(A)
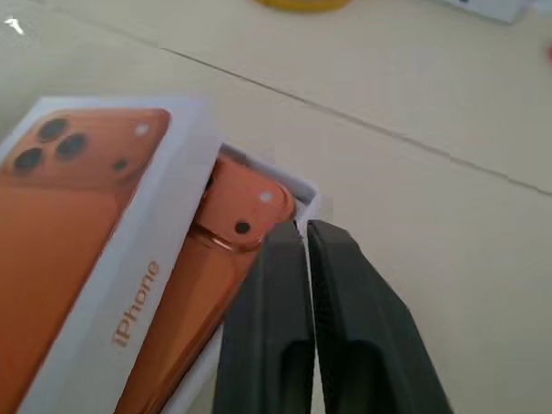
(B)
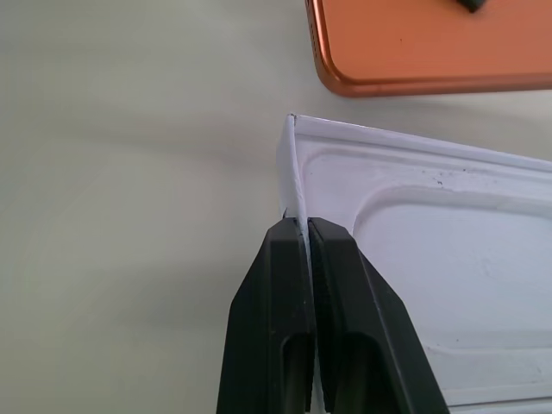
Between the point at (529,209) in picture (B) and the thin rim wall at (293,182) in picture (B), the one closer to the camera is the thin rim wall at (293,182) in picture (B).
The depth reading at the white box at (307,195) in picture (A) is 190 millimeters.
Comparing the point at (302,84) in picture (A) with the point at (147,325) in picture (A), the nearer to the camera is the point at (147,325) in picture (A).
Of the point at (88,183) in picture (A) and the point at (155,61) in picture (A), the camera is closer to the point at (88,183) in picture (A).
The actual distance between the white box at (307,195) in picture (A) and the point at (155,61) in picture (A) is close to 178 millimeters.
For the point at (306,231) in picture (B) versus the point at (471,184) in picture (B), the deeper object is the point at (471,184) in picture (B).
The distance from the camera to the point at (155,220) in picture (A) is 132 millimeters.
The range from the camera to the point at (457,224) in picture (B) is 127 millimeters.
